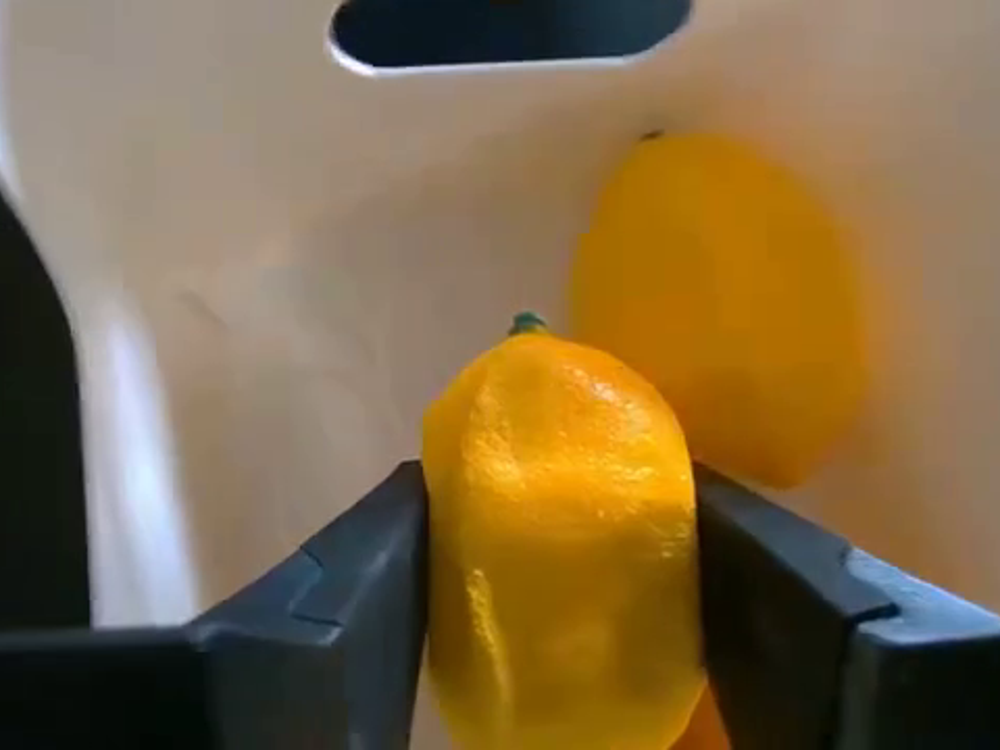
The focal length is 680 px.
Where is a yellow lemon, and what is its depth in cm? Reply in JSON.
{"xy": [709, 284], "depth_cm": 12.5}
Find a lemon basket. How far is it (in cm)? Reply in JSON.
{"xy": [303, 209], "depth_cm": 13.8}
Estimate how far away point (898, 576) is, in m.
0.07
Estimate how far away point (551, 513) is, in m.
0.09
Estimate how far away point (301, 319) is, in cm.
14.9
